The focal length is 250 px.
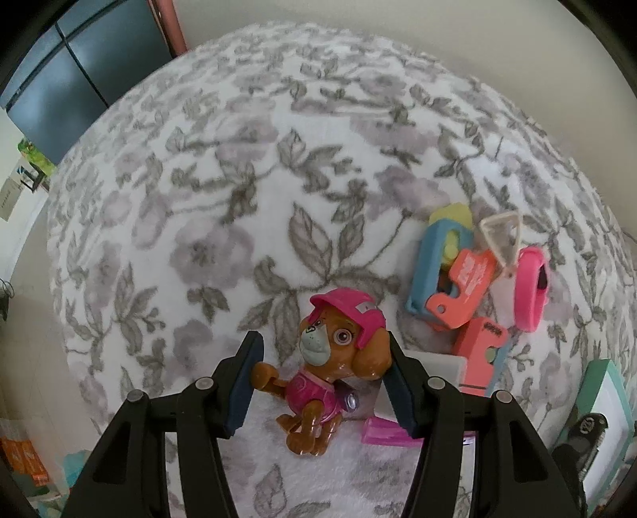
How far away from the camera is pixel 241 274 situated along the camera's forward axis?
6.31 inches

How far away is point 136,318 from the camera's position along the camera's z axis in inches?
6.10

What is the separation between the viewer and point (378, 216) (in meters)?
0.168

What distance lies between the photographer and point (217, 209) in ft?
0.582

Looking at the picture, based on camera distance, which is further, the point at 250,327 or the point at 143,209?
the point at 143,209

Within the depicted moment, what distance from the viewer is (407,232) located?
0.163 metres

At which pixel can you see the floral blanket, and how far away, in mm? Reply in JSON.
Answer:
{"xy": [223, 223], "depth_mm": 173}

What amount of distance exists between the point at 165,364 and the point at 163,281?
0.063m

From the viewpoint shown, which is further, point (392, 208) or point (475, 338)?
point (392, 208)

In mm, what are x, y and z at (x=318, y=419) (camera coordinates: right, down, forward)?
(1, 58, 85)

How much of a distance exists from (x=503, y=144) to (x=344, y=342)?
282 mm

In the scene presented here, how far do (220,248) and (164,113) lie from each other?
26.7 centimetres

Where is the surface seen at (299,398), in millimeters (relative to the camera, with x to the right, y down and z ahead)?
(-7, 49, 88)

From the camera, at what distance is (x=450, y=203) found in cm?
16.9

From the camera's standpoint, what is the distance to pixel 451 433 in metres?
0.050

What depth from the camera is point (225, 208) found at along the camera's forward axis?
17.7 centimetres

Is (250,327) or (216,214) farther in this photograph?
(216,214)

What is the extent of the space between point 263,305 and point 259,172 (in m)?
0.108
